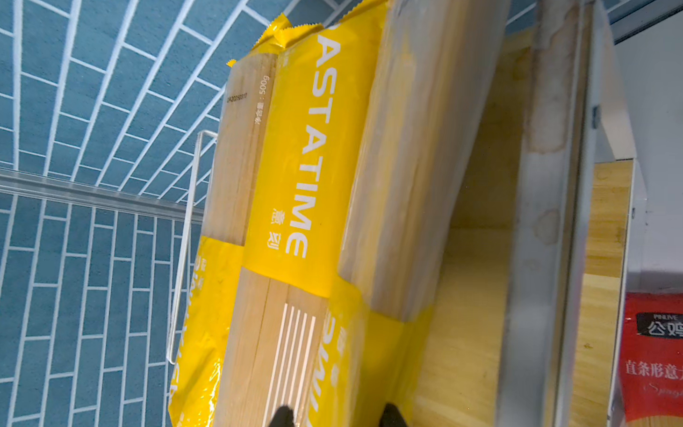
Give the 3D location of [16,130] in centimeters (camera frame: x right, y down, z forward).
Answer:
(-49.3, -11.6, 45.9)

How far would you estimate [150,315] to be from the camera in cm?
66.5

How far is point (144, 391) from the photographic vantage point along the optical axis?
61.8 centimetres

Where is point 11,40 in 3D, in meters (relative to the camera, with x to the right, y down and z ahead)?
(-0.355, -0.172, 0.332)

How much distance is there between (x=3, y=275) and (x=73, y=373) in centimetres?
20.3

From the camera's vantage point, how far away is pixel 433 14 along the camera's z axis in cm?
9.8

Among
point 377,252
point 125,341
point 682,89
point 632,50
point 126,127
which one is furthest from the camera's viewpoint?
point 125,341

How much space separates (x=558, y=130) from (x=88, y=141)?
2.064ft

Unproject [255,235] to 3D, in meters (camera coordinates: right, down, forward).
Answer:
(-0.053, 0.013, 0.190)

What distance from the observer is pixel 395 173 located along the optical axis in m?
0.095

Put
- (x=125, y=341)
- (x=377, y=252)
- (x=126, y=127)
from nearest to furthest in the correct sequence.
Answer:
(x=377, y=252)
(x=126, y=127)
(x=125, y=341)

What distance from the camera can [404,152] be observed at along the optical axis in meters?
0.095

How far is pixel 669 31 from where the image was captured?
1.213 ft

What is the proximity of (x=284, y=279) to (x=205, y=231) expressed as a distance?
110mm

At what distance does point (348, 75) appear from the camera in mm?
157

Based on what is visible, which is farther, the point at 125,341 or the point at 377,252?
the point at 125,341

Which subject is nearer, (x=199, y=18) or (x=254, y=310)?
(x=254, y=310)

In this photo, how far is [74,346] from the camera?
21.98 inches

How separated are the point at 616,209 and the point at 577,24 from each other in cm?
19.0

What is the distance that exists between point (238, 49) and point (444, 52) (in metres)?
0.354

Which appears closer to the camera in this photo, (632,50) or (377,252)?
(377,252)

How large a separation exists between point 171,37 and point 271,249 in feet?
1.003

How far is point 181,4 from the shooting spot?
0.322m
